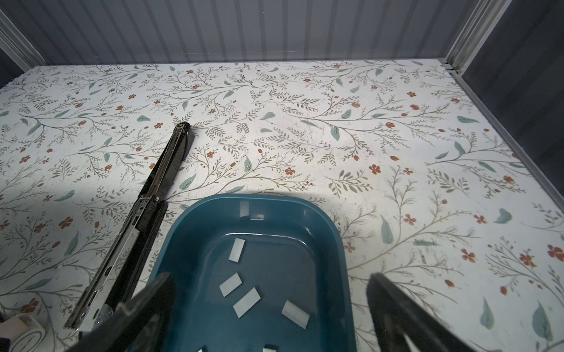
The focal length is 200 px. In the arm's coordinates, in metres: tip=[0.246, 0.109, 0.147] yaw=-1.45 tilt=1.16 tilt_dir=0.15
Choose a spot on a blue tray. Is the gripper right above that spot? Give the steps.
Blue tray: pixel (195, 240)
Spot straight below the gripper: (278, 316)
Offset right in the picture ~ -0.090 m
Offset up in the picture ~ 0.064 m
Picture right, in the arm's axes = (cos(yaw), sin(yaw)) = (cos(-1.45), sin(-1.45)) = (0.121, -0.993)
Picture up, in the arm's axes = (-sin(yaw), cos(yaw)) = (0.993, 0.121)
Move = offset right * picture right + offset up * picture up = -0.090 * (0.121, -0.993) + 0.064 * (0.993, 0.121) = (0.053, 0.097) m
Target = tip + move = (0.246, 0.109) + (0.053, 0.097) = (0.299, 0.206) m
Distance to move = sqrt(0.053**2 + 0.097**2) = 0.111 m
Lined up (within 0.02 m)? 0.111 >= 0.02, so no
